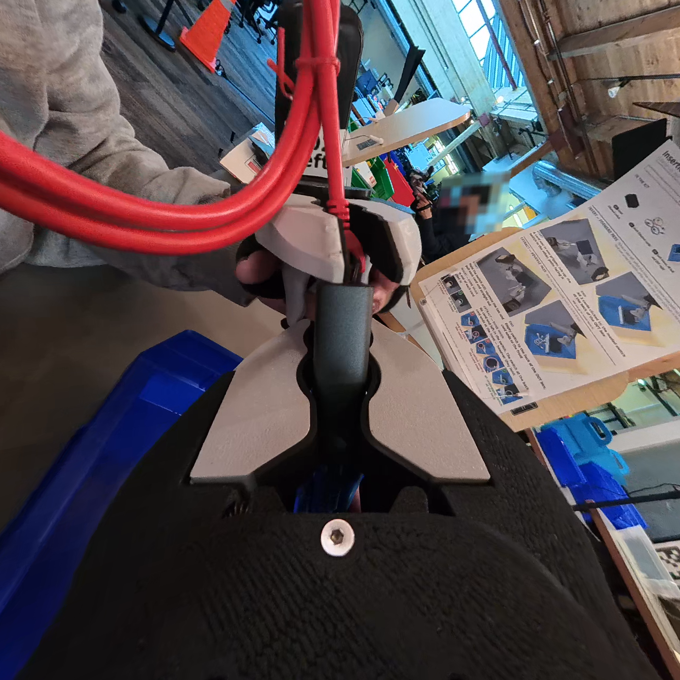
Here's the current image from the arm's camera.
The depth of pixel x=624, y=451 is 2938mm.
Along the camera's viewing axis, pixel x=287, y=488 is 72mm out.
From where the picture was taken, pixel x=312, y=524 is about 52mm away.
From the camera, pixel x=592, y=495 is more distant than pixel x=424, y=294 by 957mm.
